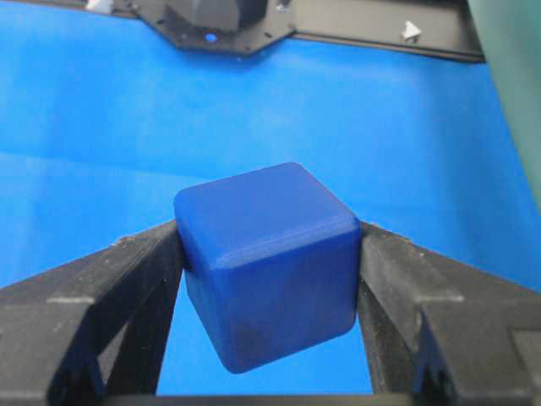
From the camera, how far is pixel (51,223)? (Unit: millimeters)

481 millimeters

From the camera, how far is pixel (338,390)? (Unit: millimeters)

440 millimeters

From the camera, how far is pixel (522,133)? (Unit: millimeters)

633 millimeters

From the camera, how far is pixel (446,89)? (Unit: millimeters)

679 millimeters

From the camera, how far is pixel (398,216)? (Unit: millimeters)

553 millimeters

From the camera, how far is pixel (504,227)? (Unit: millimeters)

570 millimeters

